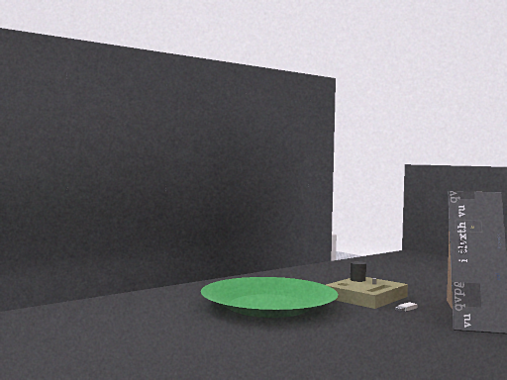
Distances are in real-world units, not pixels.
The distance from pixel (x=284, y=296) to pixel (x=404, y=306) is 20 centimetres.
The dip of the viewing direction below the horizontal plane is 3 deg.
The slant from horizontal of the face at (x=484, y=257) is 63 deg.
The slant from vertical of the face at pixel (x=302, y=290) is 65 deg.
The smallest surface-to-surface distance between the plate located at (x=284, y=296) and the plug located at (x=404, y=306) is 9 centimetres.
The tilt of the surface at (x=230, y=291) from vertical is 66 deg.
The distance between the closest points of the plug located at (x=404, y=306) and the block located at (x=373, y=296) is 3 centimetres.
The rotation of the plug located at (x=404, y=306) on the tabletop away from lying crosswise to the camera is 41 deg.
